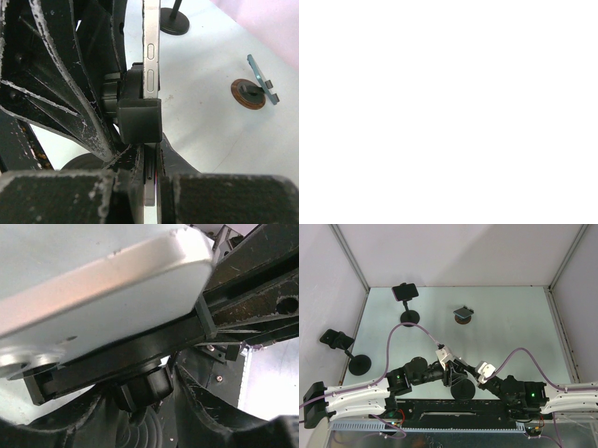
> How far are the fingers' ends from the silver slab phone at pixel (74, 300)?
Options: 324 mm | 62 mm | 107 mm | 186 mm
107 mm
